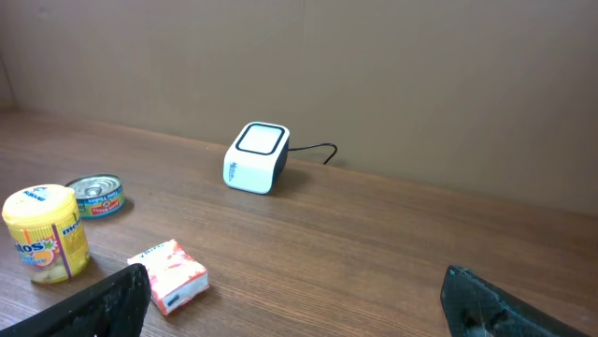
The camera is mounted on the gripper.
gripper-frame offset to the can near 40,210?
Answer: left 248 millimeters, down 87 millimeters, forward 173 millimeters
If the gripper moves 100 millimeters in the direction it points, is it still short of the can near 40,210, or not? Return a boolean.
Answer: true
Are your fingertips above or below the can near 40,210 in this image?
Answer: below
